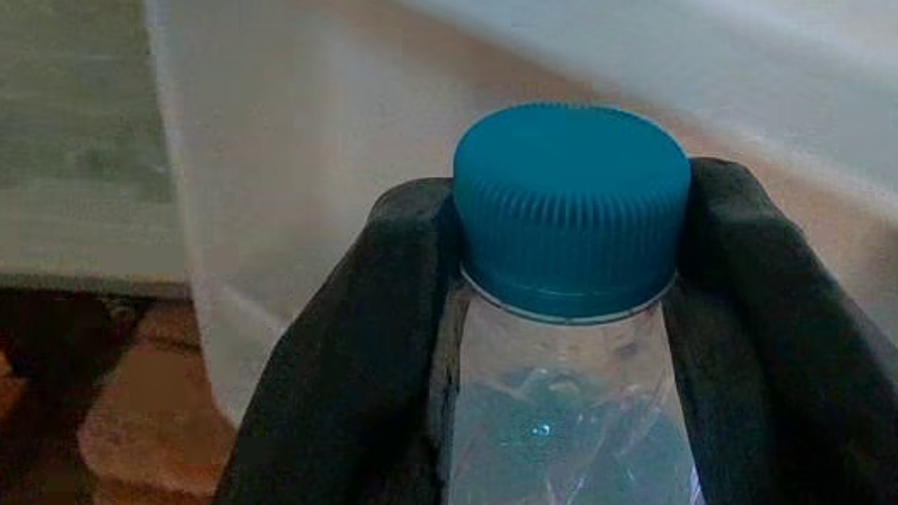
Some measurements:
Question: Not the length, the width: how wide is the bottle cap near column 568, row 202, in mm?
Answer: 27 millimetres wide.

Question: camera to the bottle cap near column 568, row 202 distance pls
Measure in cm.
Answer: It's about 7.6 centimetres away.

